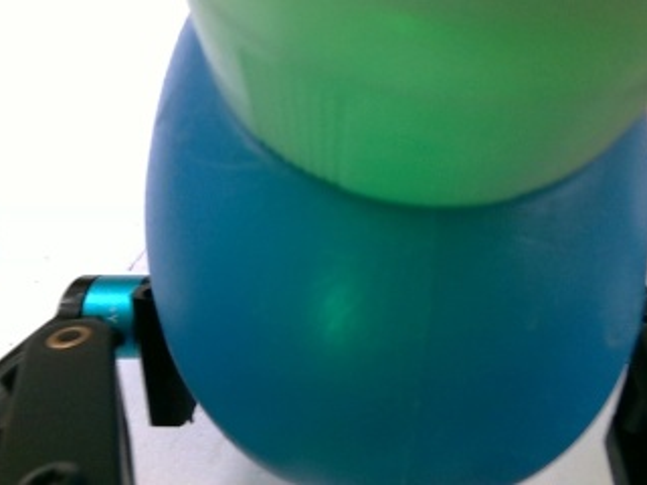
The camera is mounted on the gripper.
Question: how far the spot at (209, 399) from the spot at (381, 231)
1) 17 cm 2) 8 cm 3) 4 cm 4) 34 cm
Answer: 3

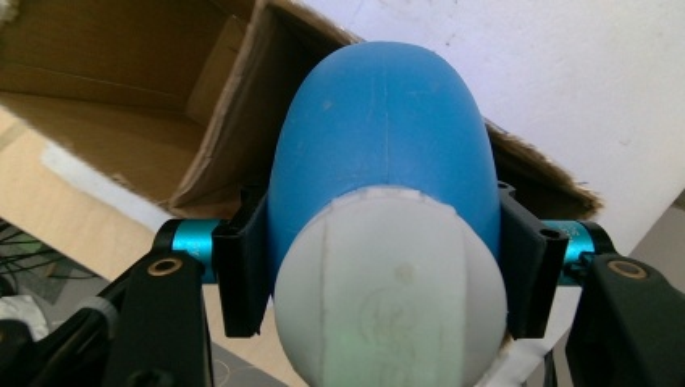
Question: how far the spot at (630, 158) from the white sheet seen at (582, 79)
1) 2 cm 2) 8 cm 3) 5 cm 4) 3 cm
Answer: 2

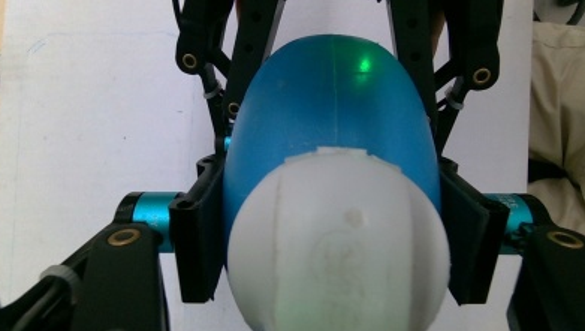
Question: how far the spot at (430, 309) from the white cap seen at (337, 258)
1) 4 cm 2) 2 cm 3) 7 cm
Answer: 2

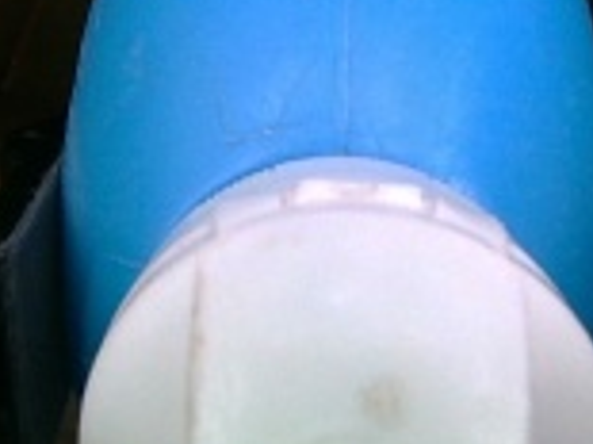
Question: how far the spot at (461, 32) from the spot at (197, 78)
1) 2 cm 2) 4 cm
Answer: 1

